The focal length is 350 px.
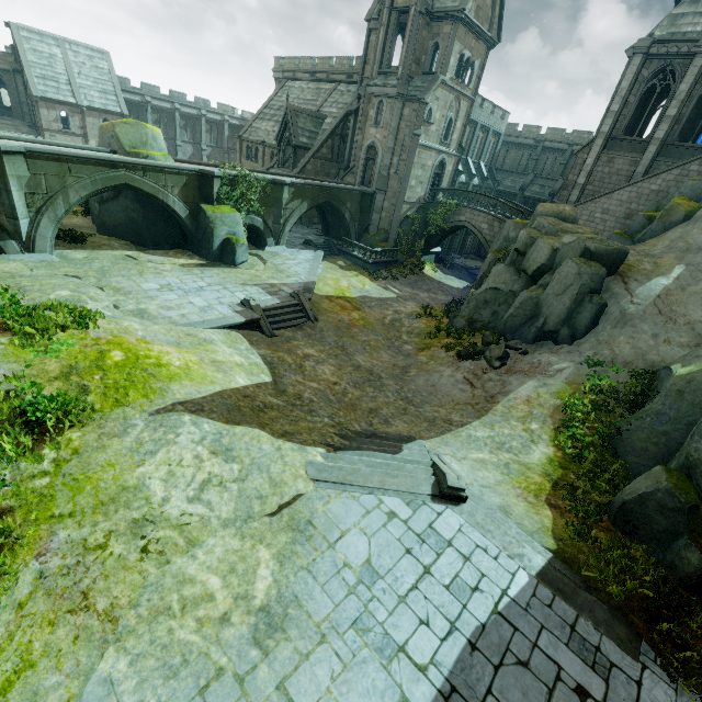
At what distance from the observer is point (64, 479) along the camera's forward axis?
6980 millimetres

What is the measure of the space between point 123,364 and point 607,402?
16674mm

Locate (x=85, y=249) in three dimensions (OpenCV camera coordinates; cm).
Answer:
(-1478, -564, 1950)

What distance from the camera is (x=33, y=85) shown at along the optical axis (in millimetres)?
36125

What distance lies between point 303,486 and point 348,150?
35.7m

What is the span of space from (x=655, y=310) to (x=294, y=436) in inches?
644

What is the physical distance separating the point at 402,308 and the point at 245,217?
492 inches

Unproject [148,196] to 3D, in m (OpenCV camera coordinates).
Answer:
(-11.32, -8.62, 19.64)

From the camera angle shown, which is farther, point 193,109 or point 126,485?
point 193,109

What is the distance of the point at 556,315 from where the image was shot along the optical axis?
16203mm

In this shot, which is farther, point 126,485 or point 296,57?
point 296,57

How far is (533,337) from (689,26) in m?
23.6

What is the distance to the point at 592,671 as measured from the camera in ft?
21.2

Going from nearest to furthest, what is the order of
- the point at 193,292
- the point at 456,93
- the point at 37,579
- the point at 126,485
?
the point at 37,579 < the point at 126,485 < the point at 193,292 < the point at 456,93

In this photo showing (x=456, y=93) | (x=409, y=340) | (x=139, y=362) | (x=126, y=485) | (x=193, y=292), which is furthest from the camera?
(x=456, y=93)

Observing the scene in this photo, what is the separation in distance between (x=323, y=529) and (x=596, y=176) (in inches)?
1254

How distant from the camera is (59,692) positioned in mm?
4926

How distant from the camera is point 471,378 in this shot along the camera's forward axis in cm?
1628

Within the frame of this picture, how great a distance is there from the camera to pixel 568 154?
139ft

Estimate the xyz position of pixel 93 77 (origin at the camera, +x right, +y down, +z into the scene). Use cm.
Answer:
(-2936, -3124, 4006)

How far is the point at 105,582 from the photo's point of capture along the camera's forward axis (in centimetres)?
604

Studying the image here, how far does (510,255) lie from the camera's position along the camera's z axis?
2286 centimetres
